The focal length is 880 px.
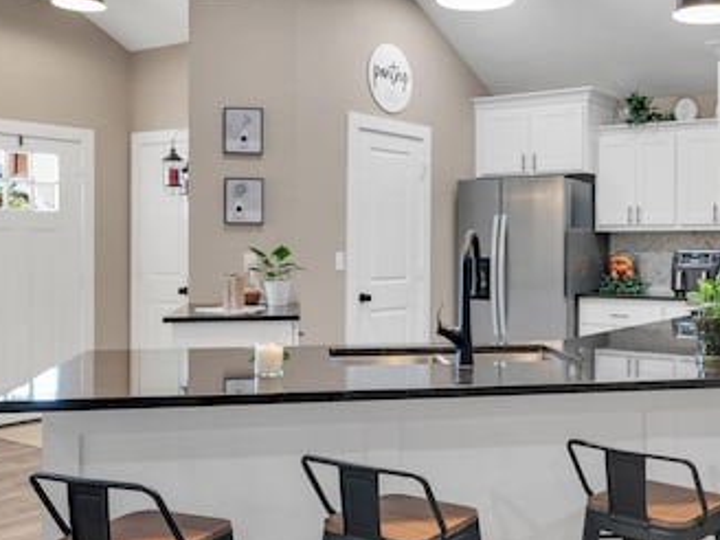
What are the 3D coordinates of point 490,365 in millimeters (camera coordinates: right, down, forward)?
(397, 290, 2650)

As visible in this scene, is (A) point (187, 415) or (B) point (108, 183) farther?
(B) point (108, 183)

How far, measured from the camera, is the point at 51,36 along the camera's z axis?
654cm

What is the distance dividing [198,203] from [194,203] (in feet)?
0.08

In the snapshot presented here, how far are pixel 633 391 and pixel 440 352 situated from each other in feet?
2.81

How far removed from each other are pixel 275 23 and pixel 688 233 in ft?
10.4

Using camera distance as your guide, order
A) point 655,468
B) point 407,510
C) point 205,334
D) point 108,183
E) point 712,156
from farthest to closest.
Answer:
1. point 108,183
2. point 712,156
3. point 205,334
4. point 655,468
5. point 407,510

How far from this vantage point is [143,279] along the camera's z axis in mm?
7083

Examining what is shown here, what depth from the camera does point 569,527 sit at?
2483 millimetres

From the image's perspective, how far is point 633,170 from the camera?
19.5 ft

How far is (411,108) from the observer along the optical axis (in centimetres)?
599

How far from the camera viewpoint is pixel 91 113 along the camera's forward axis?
22.4ft

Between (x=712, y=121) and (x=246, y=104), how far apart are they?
299cm

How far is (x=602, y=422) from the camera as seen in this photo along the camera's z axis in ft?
8.05

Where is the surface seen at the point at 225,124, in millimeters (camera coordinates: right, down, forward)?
(-752, -834, 5172)

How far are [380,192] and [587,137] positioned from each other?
1529mm

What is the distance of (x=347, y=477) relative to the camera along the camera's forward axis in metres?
2.02

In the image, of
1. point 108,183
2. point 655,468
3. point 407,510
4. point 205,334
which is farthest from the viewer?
point 108,183

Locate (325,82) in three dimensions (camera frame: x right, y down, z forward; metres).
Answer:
(-0.19, -1.13, 5.36)

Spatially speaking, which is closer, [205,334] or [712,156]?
[205,334]

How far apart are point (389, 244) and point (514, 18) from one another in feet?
5.76

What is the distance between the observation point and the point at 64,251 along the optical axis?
6.79 metres
